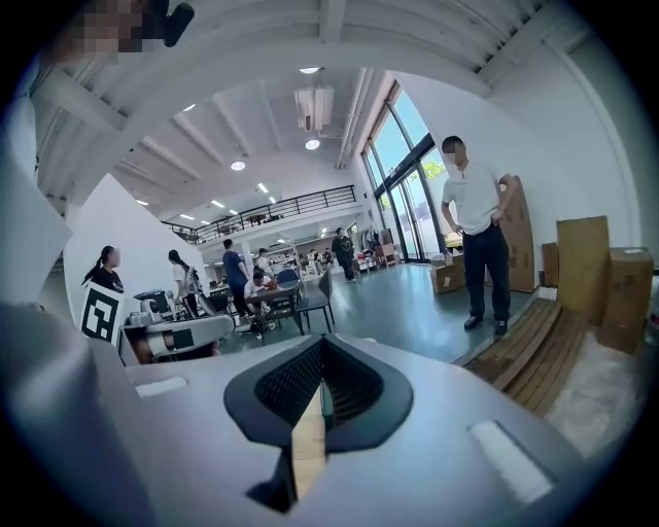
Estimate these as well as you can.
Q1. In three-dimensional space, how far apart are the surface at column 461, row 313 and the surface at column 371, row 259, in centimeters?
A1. About 363.3 cm.

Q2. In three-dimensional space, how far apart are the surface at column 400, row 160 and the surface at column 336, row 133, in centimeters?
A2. About 279.1 cm.

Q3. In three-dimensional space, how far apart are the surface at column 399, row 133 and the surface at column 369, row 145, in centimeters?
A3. About 175.6 cm.

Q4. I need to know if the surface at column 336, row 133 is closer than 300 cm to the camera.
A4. No.

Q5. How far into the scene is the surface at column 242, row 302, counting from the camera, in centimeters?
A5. About 292.9 cm.

